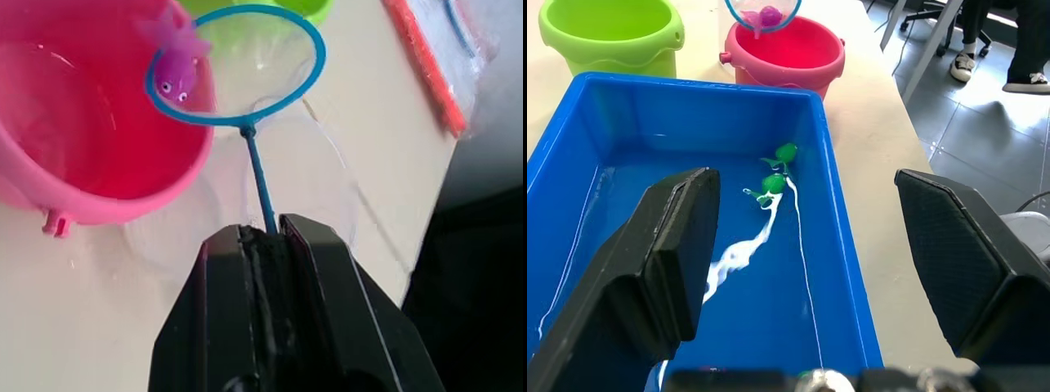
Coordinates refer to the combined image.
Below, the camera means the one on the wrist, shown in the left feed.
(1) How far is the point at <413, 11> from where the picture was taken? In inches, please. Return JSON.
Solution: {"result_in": 22.6}
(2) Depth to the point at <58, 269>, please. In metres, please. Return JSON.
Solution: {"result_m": 0.232}
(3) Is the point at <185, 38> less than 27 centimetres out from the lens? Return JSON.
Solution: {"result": true}
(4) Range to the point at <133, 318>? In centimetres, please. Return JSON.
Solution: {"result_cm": 26.0}
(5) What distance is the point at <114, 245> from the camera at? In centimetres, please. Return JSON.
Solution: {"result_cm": 25.6}
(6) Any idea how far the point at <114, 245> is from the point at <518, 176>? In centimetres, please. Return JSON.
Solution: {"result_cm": 87.4}
